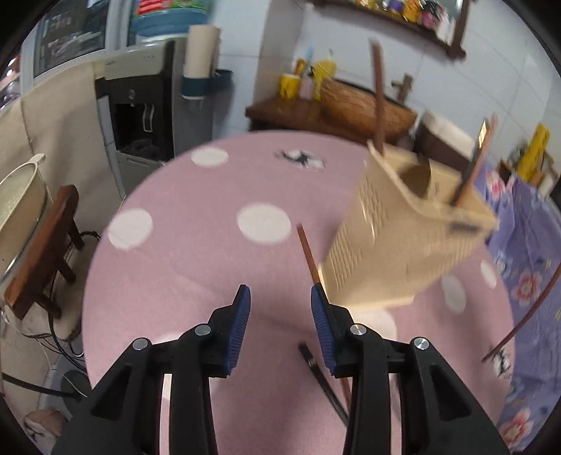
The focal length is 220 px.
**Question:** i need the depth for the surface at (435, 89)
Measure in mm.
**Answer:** 644 millimeters

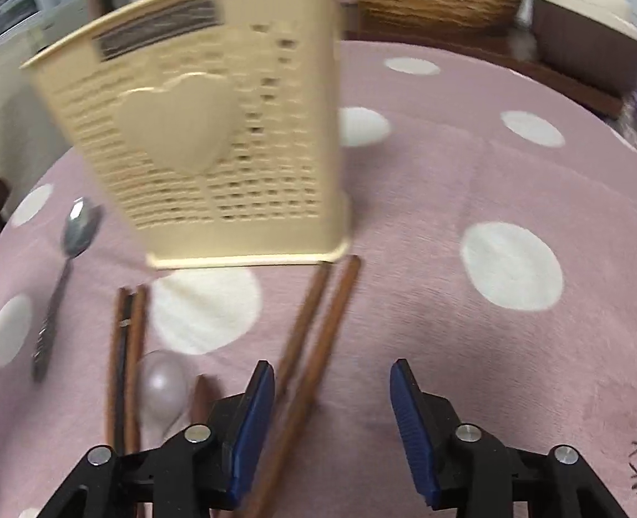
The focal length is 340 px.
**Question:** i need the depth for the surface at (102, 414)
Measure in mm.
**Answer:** 147 millimeters

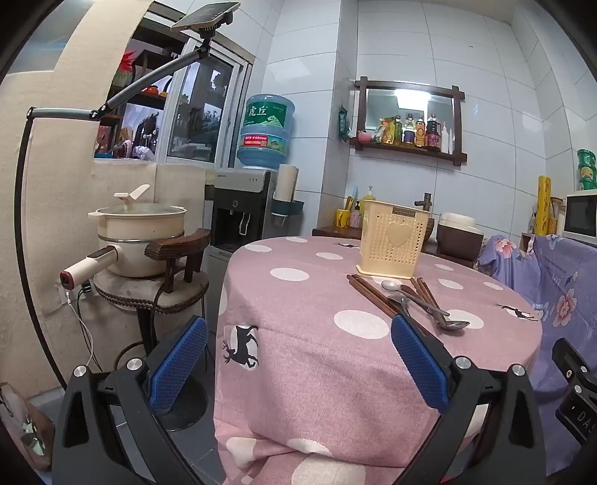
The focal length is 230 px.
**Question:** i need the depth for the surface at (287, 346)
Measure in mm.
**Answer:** 221 millimeters

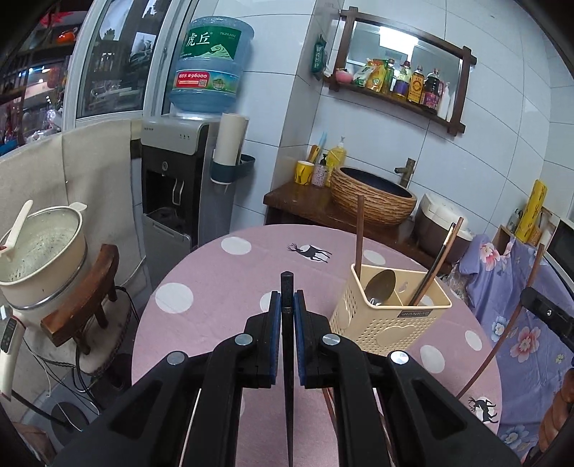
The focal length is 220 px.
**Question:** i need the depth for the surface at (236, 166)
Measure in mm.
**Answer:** 679 millimeters

